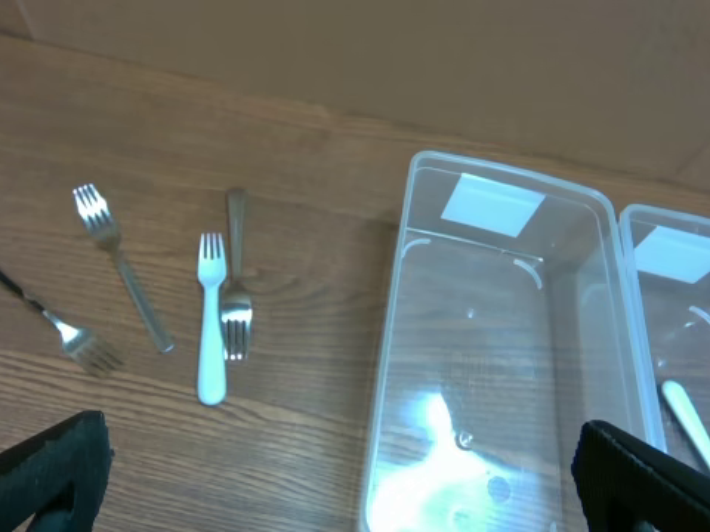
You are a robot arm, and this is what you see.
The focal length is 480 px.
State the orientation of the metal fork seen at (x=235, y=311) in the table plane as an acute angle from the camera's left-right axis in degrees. 84°
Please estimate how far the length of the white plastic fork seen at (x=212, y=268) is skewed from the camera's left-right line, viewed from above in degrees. 82°
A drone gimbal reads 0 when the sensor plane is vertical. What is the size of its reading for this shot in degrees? 56°
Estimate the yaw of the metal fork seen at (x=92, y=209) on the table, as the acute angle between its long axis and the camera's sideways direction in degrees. 55°
